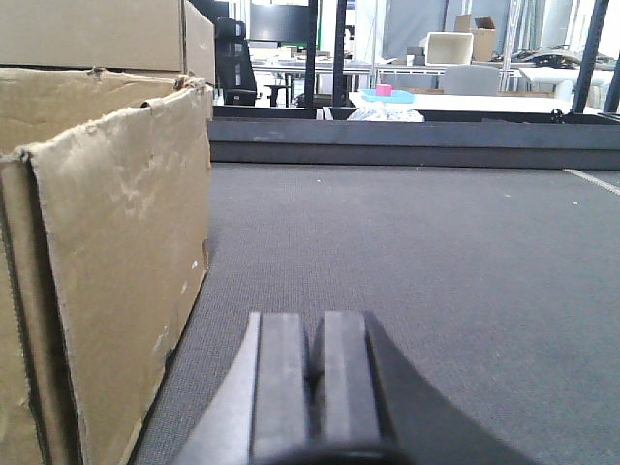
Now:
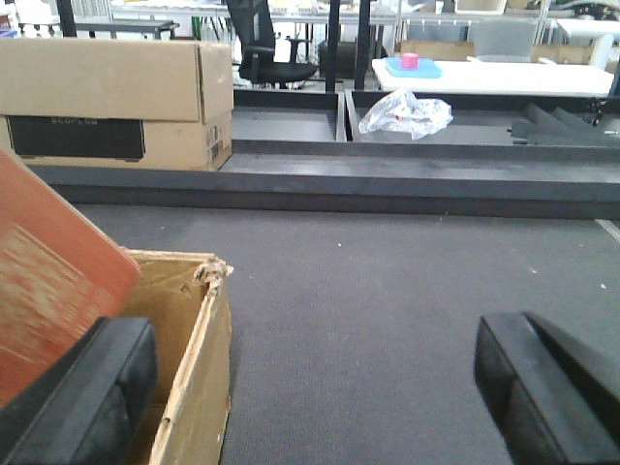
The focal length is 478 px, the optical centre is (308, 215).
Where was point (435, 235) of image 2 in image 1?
[412, 176]
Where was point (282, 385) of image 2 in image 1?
[261, 257]
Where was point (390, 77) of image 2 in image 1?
[366, 103]
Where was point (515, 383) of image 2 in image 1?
on the gripper
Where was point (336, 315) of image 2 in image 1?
[316, 219]
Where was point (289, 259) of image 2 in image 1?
[268, 188]
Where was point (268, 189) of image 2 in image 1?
[248, 139]
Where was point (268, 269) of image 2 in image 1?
[248, 194]
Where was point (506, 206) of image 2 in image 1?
[478, 156]
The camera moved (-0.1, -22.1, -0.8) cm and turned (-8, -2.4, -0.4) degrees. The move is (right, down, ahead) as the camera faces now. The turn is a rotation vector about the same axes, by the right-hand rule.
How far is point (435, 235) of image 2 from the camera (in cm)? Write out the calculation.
Same point in image 1: (412, 176)
Lens distortion: small
Without the rotation = (412, 176) rotated by (8, 2.4, 0.4) degrees = (436, 108)
Shift in y = 108 − 235 = -127 px
Pixels from centre = 108 − 215 = -107 px
Depth = (focal length × move down − pixels from centre × move ahead) ÷ shift = (478 × (-22.1) − (-107) × (-0.8)) ÷ (-127) = (-10563.8 − 85.6) ÷ (-127) = -10649.4 ÷ (-127) = 83.9 cm
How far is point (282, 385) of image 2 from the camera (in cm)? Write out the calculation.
Same point in image 1: (261, 257)
Lens distortion: small
Without the rotation = (261, 257) rotated by (8, 2.4, 0.4) degrees = (281, 190)
Shift in y = 190 − 385 = -195 px
Pixels from centre = 190 − 215 = -25 px
Depth = (focal length × move down − pixels from centre × move ahead) ÷ shift = (478 × (-22.1) − (-25) × (-0.8)) ÷ (-195) = (-10563.8 − 20) ÷ (-195) = -10583.8 ÷ (-195) = 54.3 cm
